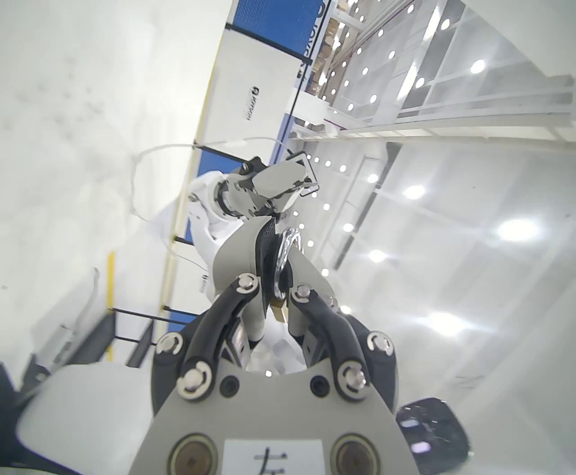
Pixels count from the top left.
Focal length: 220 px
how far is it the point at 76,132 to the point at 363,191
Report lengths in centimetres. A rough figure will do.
Estimated: 938 centimetres.

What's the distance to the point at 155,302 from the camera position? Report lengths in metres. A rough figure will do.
Its depth is about 3.88 metres.

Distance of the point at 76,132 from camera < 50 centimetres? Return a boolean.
True

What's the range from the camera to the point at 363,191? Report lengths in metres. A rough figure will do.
The point at 363,191 sits about 8.69 metres away.

